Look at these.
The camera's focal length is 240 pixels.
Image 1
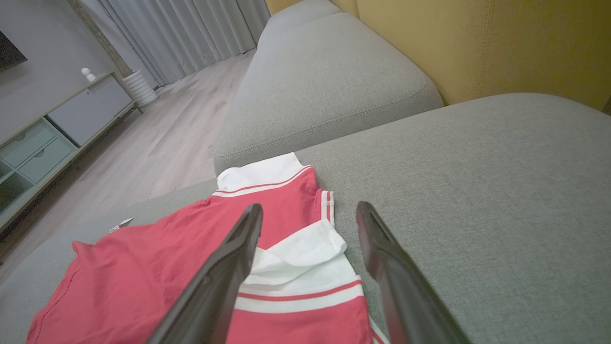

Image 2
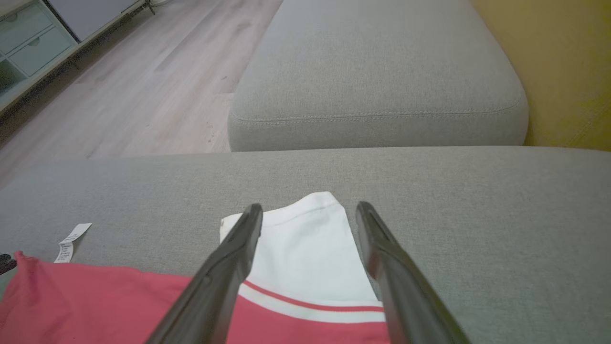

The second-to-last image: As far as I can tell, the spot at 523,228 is 19.1 cm from the camera.
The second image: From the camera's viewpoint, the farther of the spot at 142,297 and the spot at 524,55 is the spot at 524,55.
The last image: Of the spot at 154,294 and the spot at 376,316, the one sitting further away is the spot at 154,294.
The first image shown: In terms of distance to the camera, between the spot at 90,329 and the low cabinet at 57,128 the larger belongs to the low cabinet at 57,128.
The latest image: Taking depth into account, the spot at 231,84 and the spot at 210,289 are 130.0 cm apart.
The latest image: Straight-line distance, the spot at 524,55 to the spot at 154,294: 66.9 cm.
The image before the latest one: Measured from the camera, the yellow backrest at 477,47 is 39.6 cm away.
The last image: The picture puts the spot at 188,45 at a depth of 159.2 cm.
